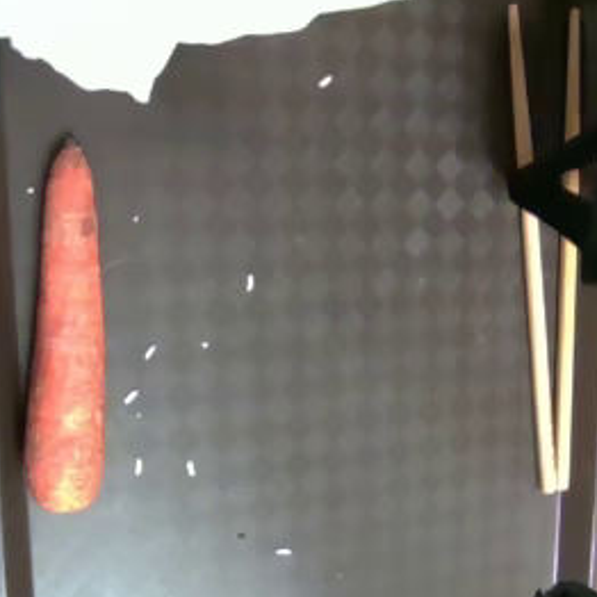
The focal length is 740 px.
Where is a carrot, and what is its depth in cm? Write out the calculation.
Location: (62, 431)
Edge pixels: (64, 146), (64, 511)
Size in the image = 511 - 146 = 365 px
Actual size: about 13.6 cm
Distance = focal length * actual size / size in the image = 740 * 13.6 / 365 = 27.6 cm
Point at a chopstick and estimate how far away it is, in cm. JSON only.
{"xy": [534, 272], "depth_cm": 37.1}
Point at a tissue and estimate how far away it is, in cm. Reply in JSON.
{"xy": [96, 10], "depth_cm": 25.6}
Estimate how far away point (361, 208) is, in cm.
33.1
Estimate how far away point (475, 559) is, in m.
0.379
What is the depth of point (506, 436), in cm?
37.7
